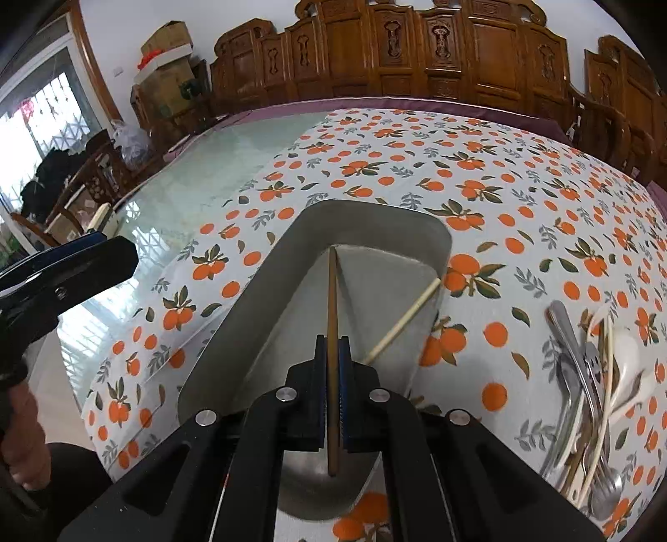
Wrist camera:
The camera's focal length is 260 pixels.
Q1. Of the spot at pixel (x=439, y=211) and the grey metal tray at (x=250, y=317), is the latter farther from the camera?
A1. No.

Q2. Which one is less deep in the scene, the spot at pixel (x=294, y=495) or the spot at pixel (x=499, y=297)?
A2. spot at pixel (x=294, y=495)

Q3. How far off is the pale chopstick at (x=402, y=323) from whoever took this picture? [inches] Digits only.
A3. 7.4

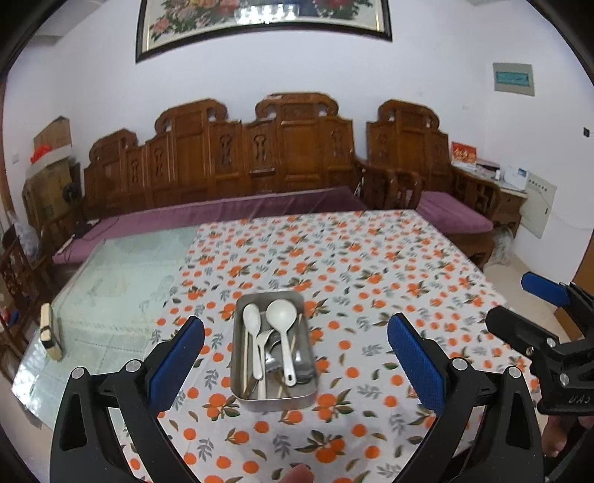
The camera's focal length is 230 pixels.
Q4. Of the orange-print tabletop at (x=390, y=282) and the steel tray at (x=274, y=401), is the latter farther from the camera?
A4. No.

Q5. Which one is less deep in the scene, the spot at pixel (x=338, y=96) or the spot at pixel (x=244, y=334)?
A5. spot at pixel (x=244, y=334)

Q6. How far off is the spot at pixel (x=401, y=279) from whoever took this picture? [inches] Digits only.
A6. 20.1

